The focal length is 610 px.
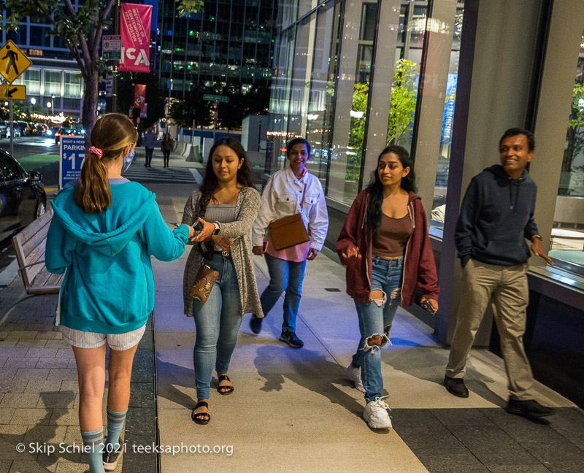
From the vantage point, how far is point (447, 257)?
596cm

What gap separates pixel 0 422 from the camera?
387cm

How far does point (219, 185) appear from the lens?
4227mm

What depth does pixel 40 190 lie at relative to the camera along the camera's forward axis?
11625 millimetres

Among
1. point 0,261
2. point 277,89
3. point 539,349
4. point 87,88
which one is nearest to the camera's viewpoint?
point 539,349

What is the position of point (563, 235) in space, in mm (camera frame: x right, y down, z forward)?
(2644, -11, 5910)

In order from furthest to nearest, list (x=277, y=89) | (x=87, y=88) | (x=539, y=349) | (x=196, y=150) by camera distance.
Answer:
(x=196, y=150) > (x=277, y=89) > (x=87, y=88) > (x=539, y=349)

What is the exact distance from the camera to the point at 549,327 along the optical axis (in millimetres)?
5145

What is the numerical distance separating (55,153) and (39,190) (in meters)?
35.7

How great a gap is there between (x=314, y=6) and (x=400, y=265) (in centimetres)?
1215

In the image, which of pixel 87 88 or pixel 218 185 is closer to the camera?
pixel 218 185

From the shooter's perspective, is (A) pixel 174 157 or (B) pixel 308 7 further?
(A) pixel 174 157

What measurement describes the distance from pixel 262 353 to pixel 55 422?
2086 mm

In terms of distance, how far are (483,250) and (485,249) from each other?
16mm

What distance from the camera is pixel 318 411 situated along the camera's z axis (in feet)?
14.5

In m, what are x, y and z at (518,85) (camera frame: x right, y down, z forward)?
(2.11, -1.41, 5.63)

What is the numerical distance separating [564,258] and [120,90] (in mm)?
64799

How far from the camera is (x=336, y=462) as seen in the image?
12.1ft

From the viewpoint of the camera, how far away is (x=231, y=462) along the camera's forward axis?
3623 mm

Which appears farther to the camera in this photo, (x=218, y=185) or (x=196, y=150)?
(x=196, y=150)

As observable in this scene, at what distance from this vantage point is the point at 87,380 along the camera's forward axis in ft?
10.0

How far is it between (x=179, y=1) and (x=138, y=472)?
13749mm

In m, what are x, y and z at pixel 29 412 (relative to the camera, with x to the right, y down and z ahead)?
(-1.75, 1.17, 4.03)
